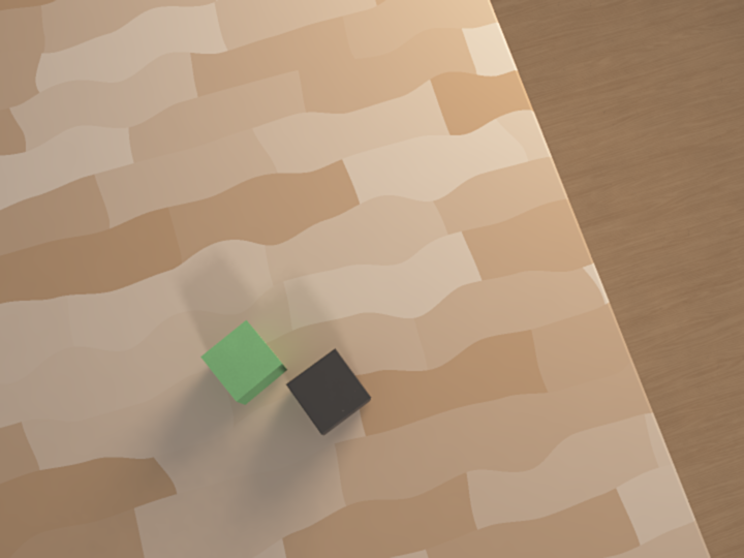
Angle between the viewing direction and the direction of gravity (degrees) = 13
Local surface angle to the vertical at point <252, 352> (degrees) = 90
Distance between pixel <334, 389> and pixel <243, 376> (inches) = 1.8
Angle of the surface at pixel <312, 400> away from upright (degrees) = 90
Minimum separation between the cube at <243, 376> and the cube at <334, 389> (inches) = 0.4
